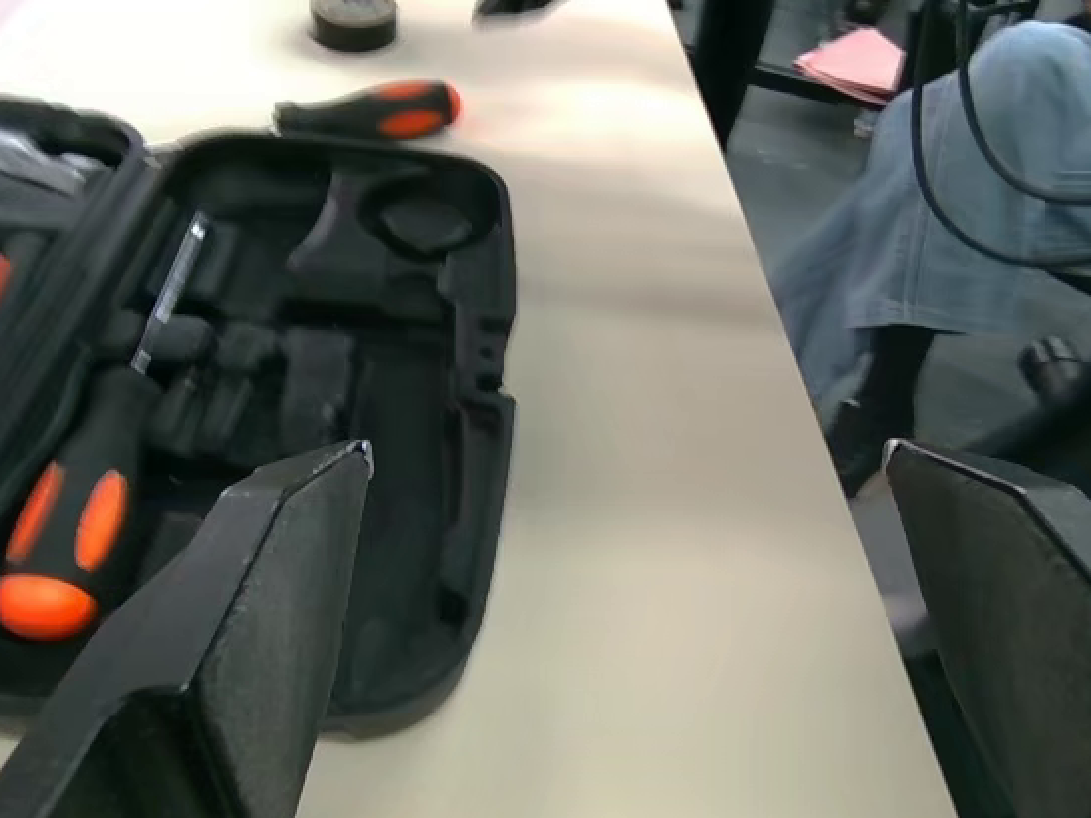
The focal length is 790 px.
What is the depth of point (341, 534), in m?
0.09
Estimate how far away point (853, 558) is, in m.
0.27
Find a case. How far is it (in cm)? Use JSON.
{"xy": [397, 311], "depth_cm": 27.9}
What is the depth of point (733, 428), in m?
0.30
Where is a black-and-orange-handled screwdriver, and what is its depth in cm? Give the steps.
Location: (401, 108)
Edges: (275, 123), (461, 104)
Size in pixels = √((461 − 275)² + (123 − 104)²) = 187 px
Physical size ≈ 9.3 cm
Distance = focal length × physical size / size in pixels = 790 × 9.3 / 187 = 39.3 cm
